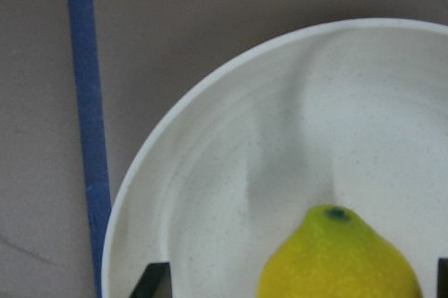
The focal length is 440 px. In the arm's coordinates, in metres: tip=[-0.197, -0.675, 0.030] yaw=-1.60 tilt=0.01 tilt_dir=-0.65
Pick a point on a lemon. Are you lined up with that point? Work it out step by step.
Lemon: pixel (343, 283)
Spot straight below the gripper: (302, 273)
Gap right in the picture ≈ 0.010 m
Gap up in the picture ≈ 0.010 m (measured in the arm's xy plane; from this camera angle, the point appears below the landing spot)
Picture right, in the arm's axes = (cos(yaw), sin(yaw)) = (cos(-1.60), sin(-1.60)) = (-0.029, -1.000)
Picture up, in the arm's axes = (-sin(yaw), cos(yaw)) = (1.000, -0.029)
Move = gap right × picture right + gap up × picture up = 0.010 × (-0.029, -1.000) + 0.010 × (1.000, -0.029) = (0.010, -0.010) m
New position = tip + move = (-0.197, -0.675) + (0.010, -0.010) = (-0.187, -0.685) m
Length of the move = √(0.010² + (-0.010)²) = 0.014 m
Lined up (within 0.02 m)? 0.014 < 0.02, so yes
